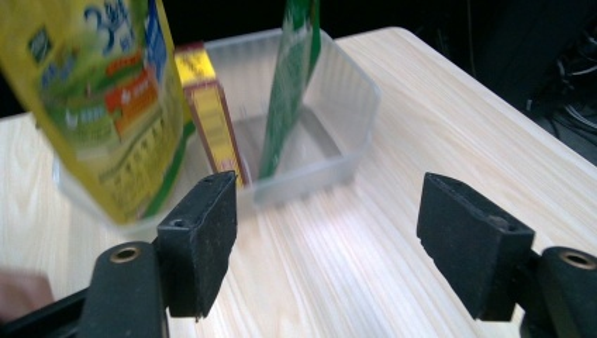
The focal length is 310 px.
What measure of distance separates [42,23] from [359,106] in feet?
0.743

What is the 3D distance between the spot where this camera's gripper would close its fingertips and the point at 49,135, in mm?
132

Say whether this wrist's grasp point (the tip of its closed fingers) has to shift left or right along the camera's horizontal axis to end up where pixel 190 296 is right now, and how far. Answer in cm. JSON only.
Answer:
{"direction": "left", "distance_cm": 3.3}

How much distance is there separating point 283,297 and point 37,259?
20.6cm

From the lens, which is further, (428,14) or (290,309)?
(428,14)

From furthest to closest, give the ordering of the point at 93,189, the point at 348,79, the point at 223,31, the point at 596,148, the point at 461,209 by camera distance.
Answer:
1. the point at 596,148
2. the point at 223,31
3. the point at 348,79
4. the point at 93,189
5. the point at 461,209

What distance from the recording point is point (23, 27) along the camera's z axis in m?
0.125

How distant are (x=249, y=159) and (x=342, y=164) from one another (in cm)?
10.4

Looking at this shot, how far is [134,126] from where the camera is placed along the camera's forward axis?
0.211m

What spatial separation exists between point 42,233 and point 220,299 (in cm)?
17.3

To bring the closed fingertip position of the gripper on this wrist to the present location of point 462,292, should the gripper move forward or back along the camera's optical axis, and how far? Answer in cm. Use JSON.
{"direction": "back", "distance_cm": 3.3}

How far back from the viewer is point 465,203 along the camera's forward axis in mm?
78

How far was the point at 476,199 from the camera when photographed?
8.0 centimetres

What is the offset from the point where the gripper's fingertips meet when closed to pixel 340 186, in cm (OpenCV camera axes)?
(3.2, 1.1, 18.7)

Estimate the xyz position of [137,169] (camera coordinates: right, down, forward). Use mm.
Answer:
(-116, 1, 219)

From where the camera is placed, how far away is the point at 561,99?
3.702 ft

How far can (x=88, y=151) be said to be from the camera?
0.173m

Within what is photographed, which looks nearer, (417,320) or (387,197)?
(417,320)

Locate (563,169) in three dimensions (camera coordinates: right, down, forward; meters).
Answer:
(0.277, 0.001, 0.316)

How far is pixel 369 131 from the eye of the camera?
0.273 meters

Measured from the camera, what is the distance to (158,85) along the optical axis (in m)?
0.234

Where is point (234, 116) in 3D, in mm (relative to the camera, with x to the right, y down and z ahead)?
(-72, -60, 348)

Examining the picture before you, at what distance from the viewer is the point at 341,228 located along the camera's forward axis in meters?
0.271

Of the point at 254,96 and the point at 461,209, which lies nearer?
the point at 461,209

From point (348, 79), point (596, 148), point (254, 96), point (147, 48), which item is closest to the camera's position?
point (147, 48)

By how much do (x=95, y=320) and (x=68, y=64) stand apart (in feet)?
0.514

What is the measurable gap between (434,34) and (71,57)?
1.379 metres
